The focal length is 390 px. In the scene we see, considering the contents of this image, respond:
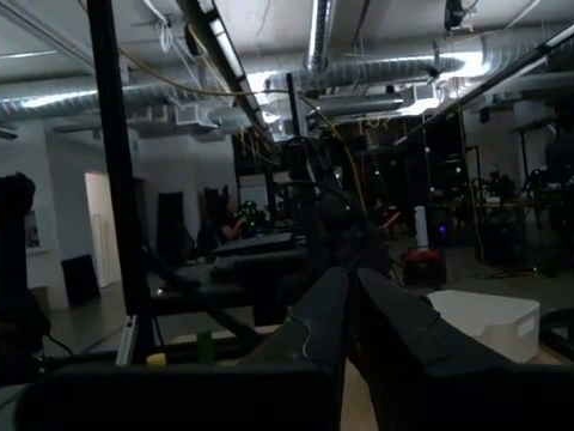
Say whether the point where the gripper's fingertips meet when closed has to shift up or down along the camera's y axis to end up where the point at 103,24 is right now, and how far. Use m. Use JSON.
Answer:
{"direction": "up", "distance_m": 0.365}

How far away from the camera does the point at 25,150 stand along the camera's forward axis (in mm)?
5113

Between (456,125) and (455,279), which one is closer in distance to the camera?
(455,279)

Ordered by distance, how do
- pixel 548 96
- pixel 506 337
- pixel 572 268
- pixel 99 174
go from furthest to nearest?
pixel 99 174
pixel 548 96
pixel 572 268
pixel 506 337

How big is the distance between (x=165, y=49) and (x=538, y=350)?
4.203 meters

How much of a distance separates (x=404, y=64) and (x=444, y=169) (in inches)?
66.75

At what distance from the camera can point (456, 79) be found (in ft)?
16.290

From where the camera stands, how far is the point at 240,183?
18.189 ft

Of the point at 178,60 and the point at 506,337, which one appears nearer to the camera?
the point at 506,337

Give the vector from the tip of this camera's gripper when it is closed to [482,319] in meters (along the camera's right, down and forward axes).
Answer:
(0.325, 0.163, 0.548)

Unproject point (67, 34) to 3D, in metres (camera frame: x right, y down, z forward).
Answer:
(-2.009, -1.666, 3.708)

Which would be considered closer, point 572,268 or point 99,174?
point 572,268

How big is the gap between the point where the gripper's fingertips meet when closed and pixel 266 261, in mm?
1020

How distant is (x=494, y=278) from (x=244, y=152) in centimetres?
361.8

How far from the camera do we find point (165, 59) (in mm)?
4392

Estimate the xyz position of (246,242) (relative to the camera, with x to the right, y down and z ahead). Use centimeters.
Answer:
(-12.8, 8.8, 128.5)

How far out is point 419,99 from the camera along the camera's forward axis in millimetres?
5436

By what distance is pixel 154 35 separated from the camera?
3.968m

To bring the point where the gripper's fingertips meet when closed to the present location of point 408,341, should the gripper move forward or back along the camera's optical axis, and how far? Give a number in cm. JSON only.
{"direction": "back", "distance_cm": 4.1}

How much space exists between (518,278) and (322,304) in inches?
182.76

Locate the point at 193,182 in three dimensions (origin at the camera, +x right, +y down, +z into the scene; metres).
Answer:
(-1.303, -0.461, 5.570)

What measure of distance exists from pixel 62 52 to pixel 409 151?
14.155 feet

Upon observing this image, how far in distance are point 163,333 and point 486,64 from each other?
15.394 ft

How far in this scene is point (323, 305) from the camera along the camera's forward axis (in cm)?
7.9

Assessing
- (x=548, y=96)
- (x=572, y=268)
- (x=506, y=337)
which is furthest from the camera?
(x=548, y=96)

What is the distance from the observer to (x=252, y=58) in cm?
446.4

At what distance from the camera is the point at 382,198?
5.485 m
